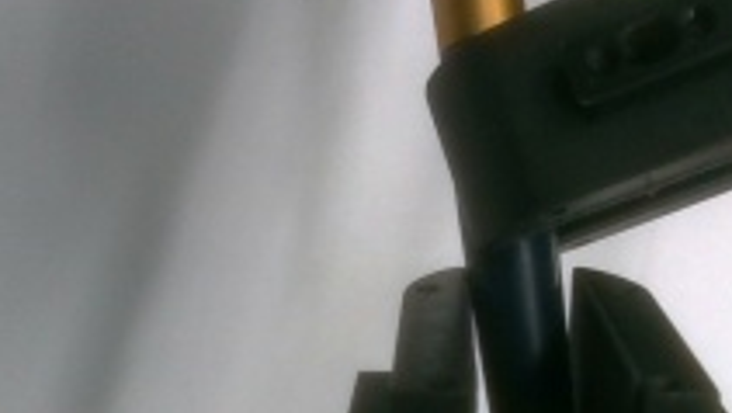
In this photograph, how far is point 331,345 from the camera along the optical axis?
0.165 m

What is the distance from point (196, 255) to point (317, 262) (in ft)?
0.095

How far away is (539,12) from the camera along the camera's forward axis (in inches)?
3.30

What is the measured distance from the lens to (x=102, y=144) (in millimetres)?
128

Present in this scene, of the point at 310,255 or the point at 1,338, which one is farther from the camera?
the point at 310,255

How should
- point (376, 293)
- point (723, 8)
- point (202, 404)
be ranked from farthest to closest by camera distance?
point (376, 293), point (202, 404), point (723, 8)

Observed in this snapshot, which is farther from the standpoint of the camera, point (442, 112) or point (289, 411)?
point (289, 411)

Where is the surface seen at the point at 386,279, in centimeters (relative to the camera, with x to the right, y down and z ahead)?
(0.5, 1.7, 17.6)

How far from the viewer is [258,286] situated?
0.494ft

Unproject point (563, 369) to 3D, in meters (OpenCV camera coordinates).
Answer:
(0.023, 0.019, 0.085)

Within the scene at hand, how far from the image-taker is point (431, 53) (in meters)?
0.183

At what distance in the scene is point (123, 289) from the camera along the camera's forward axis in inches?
5.18

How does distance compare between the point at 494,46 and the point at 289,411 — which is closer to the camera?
the point at 494,46

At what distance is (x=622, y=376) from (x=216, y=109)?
95mm

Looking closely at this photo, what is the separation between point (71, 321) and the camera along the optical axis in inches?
4.94

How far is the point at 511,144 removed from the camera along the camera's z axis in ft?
0.275

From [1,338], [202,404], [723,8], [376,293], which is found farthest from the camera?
[376,293]

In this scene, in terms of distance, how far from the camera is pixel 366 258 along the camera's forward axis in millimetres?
171

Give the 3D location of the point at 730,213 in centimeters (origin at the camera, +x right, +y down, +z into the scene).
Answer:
(16.9, 0.3, 33.4)

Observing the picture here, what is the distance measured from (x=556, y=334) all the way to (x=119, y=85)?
0.084 metres

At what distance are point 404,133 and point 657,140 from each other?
0.103 metres

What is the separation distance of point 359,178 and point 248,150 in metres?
0.029

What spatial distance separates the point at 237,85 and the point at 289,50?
1.4 cm
